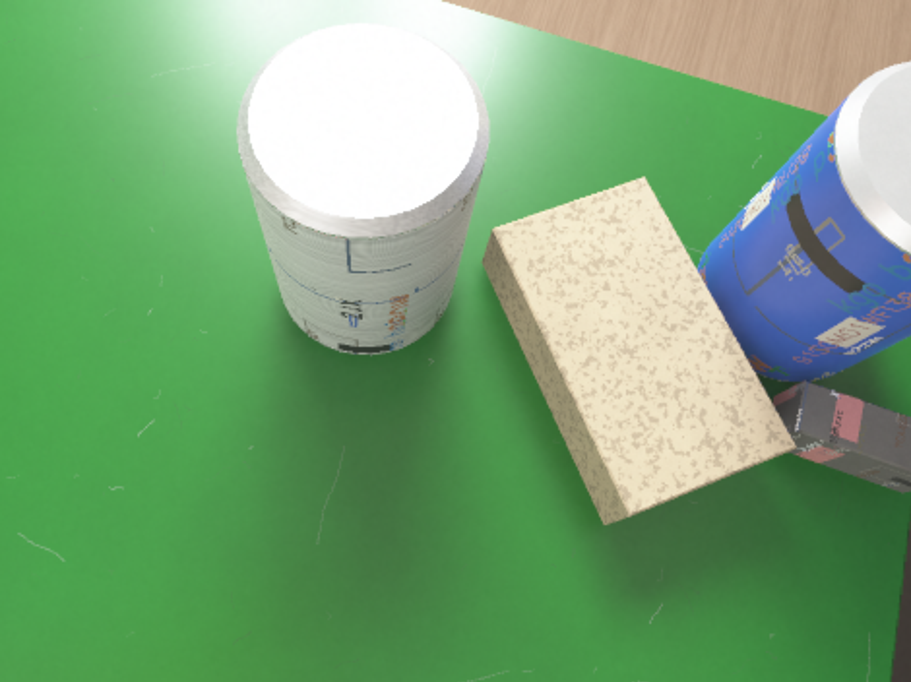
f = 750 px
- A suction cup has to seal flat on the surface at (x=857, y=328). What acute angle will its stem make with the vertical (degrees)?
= 90
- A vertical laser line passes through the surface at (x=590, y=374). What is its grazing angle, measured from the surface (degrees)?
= 90
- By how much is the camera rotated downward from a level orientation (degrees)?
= 69
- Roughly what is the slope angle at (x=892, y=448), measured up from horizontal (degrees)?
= 0
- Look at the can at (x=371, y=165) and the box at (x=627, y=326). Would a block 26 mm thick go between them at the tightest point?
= Nope.
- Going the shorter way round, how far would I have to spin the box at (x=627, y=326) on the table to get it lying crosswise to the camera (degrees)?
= 67
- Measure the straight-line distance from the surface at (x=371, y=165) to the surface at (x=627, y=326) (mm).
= 125
